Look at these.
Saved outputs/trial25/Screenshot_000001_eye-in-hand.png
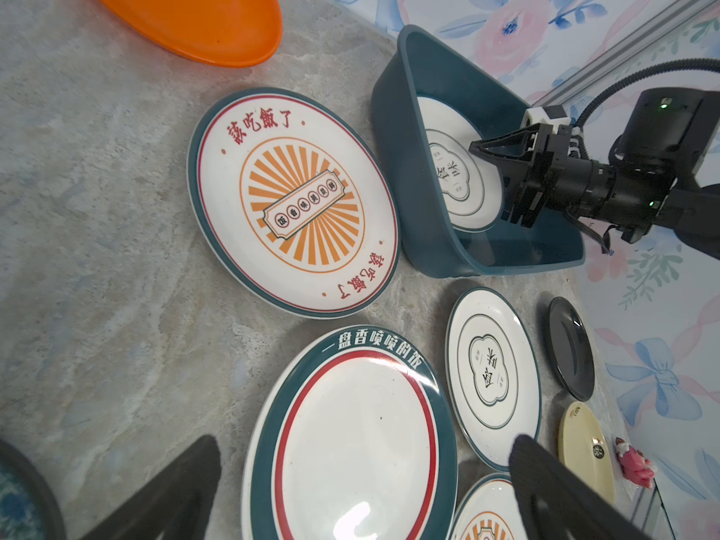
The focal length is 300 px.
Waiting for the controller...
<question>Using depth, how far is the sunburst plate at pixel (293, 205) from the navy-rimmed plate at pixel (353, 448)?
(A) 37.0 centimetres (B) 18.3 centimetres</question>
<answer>B</answer>
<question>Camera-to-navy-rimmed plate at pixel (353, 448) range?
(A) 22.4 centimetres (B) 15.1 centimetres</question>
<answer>A</answer>
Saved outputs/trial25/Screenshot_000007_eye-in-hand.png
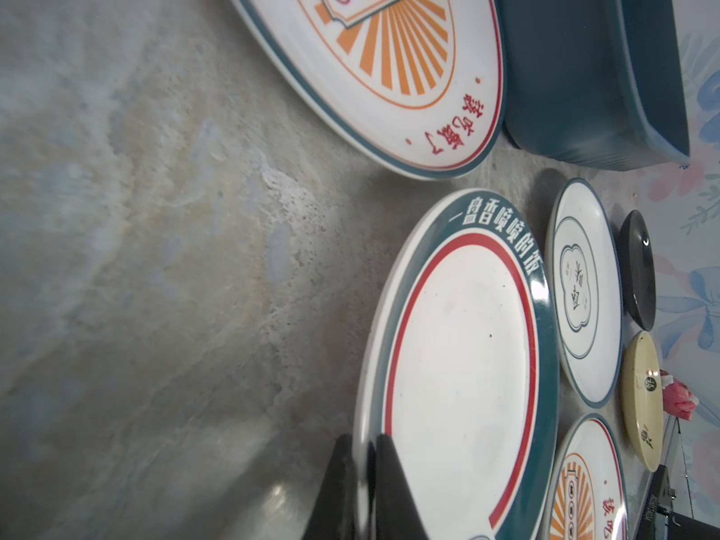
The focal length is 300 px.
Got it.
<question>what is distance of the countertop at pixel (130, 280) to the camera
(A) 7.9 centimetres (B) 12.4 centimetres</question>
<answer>A</answer>
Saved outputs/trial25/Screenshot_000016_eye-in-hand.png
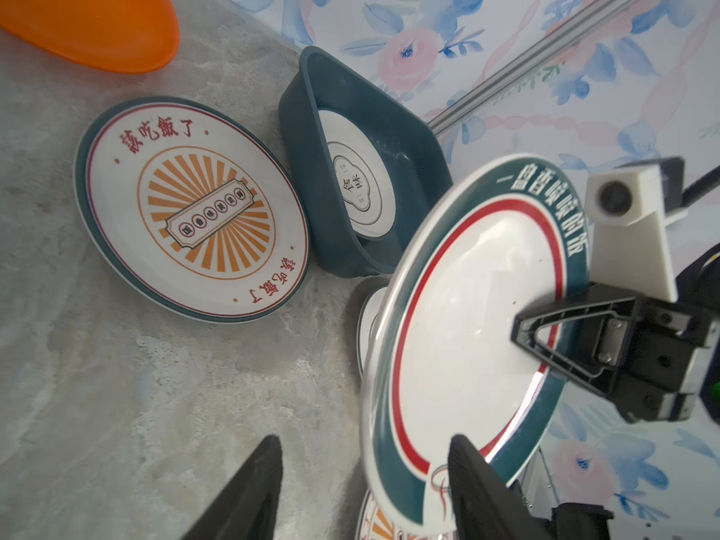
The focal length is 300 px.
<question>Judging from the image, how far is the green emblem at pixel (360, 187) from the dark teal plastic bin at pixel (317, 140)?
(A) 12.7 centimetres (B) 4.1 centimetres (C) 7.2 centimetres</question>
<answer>A</answer>
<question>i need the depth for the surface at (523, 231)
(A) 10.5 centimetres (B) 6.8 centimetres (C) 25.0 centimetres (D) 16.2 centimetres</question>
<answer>D</answer>
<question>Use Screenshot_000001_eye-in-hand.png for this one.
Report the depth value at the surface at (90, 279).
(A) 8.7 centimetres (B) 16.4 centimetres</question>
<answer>B</answer>
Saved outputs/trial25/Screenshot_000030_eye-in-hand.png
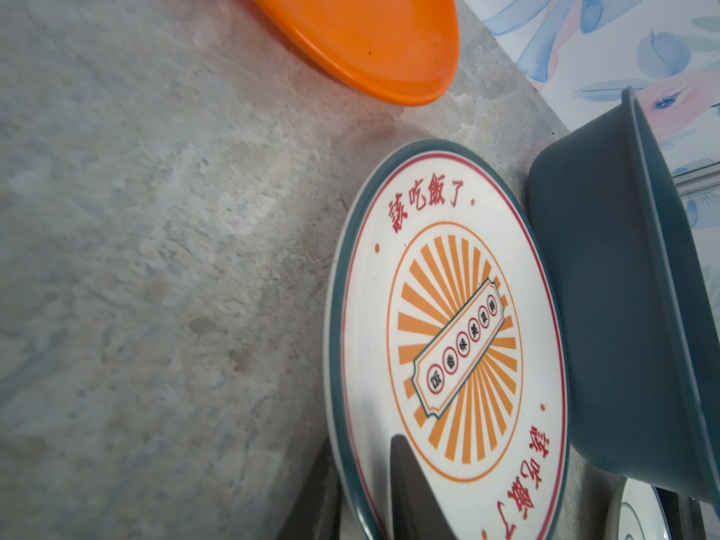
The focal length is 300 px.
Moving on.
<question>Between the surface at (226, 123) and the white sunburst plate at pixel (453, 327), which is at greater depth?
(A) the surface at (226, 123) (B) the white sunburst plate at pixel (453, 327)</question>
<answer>B</answer>
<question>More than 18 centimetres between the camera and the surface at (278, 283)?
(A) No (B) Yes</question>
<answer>A</answer>
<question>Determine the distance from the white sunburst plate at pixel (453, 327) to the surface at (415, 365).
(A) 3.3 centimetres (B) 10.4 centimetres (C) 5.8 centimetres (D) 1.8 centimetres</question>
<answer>A</answer>
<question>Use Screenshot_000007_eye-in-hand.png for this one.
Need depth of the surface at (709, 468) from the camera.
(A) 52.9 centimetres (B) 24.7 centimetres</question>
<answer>A</answer>
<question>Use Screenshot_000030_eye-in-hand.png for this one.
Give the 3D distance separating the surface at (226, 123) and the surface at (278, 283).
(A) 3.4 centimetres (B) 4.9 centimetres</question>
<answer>B</answer>
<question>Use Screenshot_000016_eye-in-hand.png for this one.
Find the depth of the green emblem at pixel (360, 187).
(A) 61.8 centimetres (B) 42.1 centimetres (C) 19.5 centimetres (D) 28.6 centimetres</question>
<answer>B</answer>
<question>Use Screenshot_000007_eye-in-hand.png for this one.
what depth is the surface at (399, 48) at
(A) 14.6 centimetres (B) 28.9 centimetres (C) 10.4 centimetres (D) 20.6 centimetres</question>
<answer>A</answer>
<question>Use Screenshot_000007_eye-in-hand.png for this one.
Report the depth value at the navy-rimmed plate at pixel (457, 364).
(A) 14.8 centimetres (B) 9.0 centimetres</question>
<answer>A</answer>
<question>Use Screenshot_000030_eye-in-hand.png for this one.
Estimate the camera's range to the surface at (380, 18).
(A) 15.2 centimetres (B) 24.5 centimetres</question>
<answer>A</answer>
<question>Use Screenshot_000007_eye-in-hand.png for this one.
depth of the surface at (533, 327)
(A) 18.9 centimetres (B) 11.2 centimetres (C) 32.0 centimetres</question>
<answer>A</answer>
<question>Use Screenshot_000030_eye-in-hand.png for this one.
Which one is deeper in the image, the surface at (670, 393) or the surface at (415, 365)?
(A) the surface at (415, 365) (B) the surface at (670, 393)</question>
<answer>B</answer>
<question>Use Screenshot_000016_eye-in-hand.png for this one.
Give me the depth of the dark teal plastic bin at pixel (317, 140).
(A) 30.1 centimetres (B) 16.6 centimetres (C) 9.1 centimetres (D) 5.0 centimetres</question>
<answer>A</answer>
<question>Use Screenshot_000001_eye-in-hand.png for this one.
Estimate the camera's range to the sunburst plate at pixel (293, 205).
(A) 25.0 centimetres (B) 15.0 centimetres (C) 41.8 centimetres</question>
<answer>A</answer>
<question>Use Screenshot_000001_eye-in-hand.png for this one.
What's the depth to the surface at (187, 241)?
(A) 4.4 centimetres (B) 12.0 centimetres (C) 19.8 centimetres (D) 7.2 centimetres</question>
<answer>C</answer>
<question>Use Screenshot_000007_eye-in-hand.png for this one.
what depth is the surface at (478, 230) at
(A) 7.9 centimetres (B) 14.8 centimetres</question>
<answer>B</answer>
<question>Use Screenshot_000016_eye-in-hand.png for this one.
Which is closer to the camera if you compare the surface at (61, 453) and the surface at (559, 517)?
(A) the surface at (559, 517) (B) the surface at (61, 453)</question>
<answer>B</answer>
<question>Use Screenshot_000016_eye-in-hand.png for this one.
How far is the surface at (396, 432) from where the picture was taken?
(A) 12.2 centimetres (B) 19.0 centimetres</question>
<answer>A</answer>
